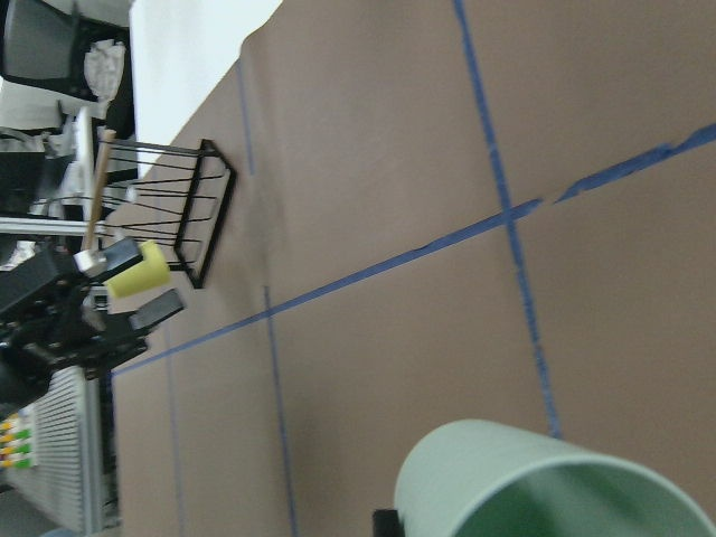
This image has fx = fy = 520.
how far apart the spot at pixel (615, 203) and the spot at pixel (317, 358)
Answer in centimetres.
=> 39.2 cm
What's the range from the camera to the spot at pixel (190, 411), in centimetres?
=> 93.8 cm
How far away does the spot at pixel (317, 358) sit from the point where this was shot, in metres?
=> 0.636 m
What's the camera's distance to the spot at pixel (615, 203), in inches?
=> 14.2 in
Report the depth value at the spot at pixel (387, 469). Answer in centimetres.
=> 54.0 cm
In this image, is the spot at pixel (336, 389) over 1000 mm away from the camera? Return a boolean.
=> false
